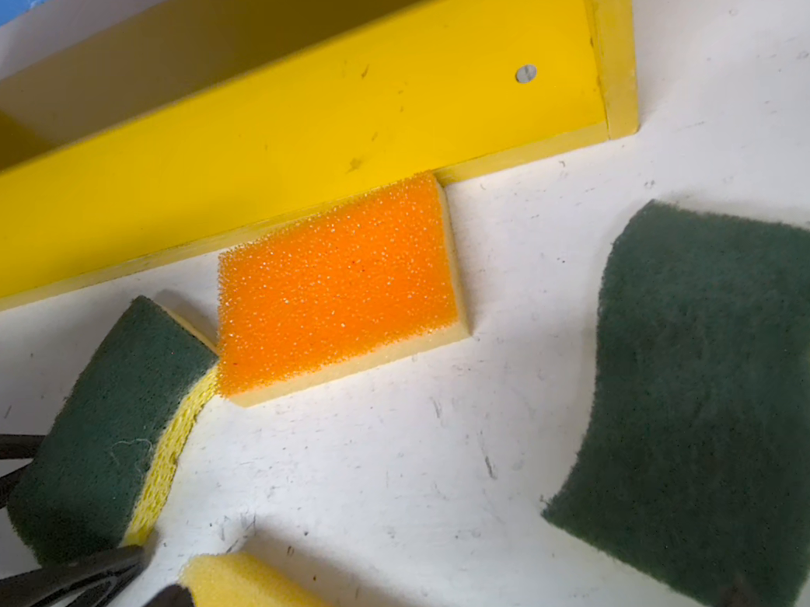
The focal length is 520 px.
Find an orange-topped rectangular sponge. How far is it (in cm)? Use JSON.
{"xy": [341, 294], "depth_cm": 22.5}
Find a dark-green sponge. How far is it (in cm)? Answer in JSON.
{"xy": [693, 491], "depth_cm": 15.3}
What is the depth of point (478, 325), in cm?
21.9
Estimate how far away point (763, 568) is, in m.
0.141
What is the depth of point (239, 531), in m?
0.228
